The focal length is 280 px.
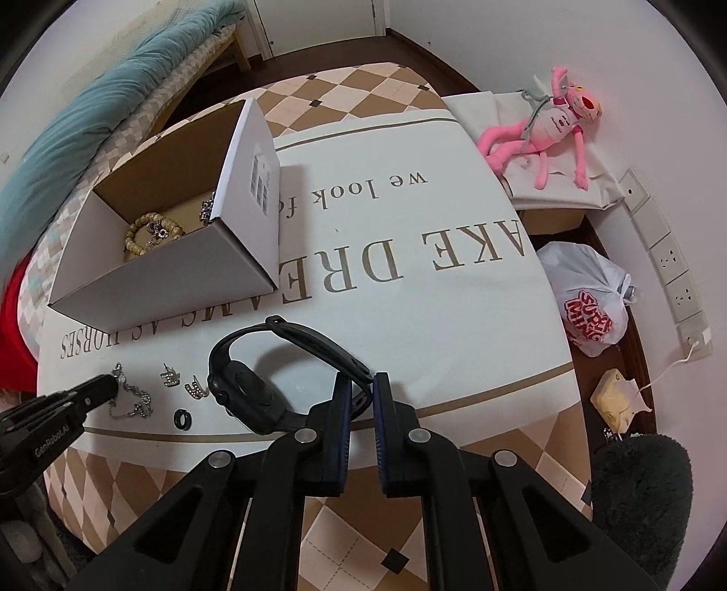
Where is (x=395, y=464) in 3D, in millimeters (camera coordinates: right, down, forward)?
(9, 43, 69)

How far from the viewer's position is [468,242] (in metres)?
0.162

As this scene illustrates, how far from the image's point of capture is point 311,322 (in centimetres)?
15.5

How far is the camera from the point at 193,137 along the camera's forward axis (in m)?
0.152

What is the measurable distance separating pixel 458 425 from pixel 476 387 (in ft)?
0.072

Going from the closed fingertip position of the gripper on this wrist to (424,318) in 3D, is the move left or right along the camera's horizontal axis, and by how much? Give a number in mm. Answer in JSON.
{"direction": "right", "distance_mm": 33}

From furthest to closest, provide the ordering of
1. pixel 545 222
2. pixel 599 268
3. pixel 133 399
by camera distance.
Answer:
pixel 545 222, pixel 599 268, pixel 133 399

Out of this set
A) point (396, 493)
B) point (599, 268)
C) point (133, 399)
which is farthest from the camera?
point (599, 268)

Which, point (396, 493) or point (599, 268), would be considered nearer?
point (396, 493)

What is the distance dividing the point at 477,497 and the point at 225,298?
16.3 cm

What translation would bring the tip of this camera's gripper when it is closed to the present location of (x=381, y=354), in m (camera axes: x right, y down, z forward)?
(0.009, -0.013, 0.015)

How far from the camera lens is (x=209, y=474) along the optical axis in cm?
5.6

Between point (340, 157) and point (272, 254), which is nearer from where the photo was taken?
point (272, 254)

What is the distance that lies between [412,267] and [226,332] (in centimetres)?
11.8

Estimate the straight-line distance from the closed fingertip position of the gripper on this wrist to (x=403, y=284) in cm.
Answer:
6.1

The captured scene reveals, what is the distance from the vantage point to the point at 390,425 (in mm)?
83

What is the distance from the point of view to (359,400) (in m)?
0.128

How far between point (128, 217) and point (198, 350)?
0.179 metres

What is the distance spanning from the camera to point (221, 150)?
173 millimetres

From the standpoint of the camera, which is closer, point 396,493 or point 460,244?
point 396,493

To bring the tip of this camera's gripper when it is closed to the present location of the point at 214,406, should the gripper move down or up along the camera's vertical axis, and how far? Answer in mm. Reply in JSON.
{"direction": "down", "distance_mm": 21}

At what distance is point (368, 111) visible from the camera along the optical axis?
0.222 m

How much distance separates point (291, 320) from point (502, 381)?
122mm

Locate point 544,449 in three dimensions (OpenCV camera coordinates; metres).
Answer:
(0.100, 0.077, 0.115)

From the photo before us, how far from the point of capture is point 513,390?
129 millimetres

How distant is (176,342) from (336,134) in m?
0.211

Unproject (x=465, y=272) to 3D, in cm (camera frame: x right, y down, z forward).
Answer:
(6.1, -2.1, 15.5)
